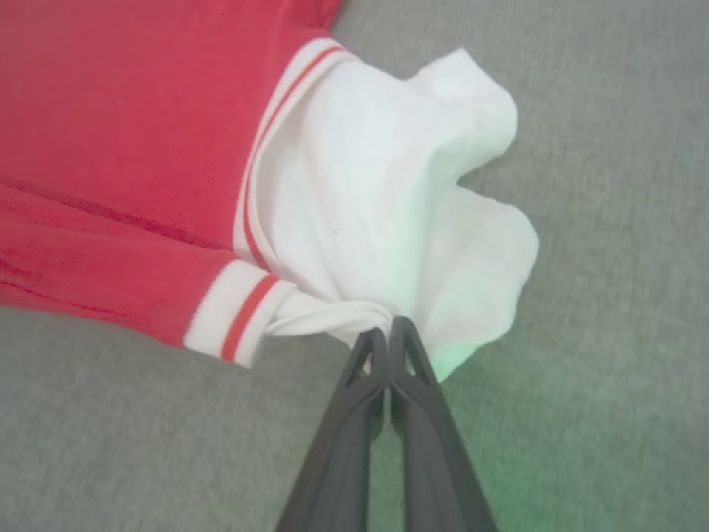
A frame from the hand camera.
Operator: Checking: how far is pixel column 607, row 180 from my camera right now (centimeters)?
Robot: approx. 16.8 centimeters
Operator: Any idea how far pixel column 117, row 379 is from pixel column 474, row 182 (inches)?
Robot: approx. 6.9 inches
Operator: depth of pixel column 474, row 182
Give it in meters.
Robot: approx. 0.169 meters
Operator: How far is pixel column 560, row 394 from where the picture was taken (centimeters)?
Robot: approx. 13.8 centimeters
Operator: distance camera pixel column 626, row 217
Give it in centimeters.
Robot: approx. 16.1 centimeters
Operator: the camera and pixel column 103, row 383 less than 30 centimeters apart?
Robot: yep
